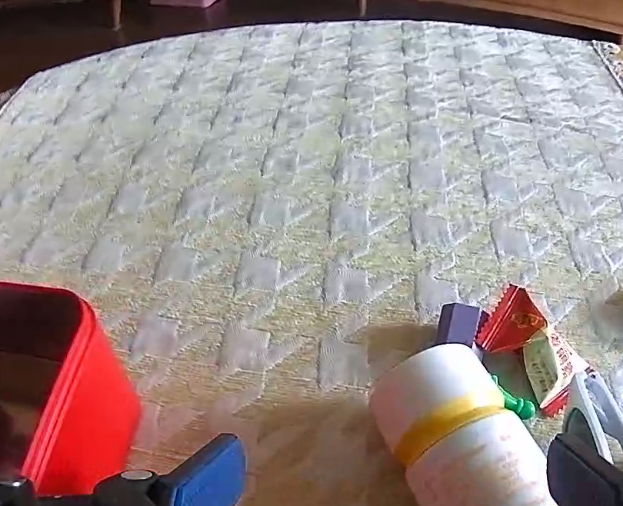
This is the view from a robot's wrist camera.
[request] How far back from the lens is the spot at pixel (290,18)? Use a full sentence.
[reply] The spot at pixel (290,18) appears at a camera distance of 164.9 cm.
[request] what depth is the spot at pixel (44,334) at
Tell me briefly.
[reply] The depth of the spot at pixel (44,334) is 21.7 cm.
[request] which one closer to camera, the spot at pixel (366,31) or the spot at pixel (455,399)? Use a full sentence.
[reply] Of the spot at pixel (366,31) and the spot at pixel (455,399), nearest the camera position is the spot at pixel (455,399).
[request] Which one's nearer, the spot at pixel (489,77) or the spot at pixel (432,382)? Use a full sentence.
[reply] Of the spot at pixel (489,77) and the spot at pixel (432,382), the lower depth value goes to the spot at pixel (432,382).
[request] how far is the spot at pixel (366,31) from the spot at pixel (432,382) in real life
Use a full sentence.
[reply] From the spot at pixel (432,382) to the spot at pixel (366,31) it is 37.7 cm.
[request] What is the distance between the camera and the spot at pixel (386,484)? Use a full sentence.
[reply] The z-distance from the camera to the spot at pixel (386,484) is 20.1 cm.
